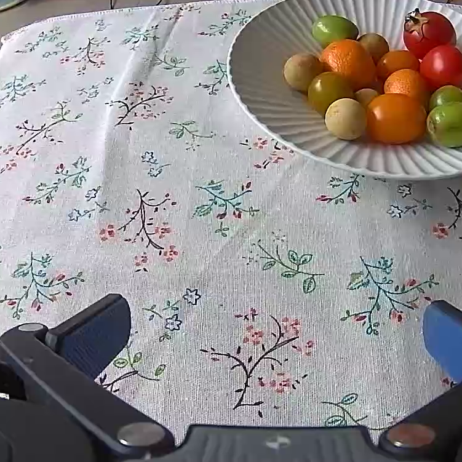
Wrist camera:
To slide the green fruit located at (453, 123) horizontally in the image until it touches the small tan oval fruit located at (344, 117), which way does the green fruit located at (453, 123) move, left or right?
Left.
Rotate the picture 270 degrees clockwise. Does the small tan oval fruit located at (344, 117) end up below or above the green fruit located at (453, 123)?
Below.
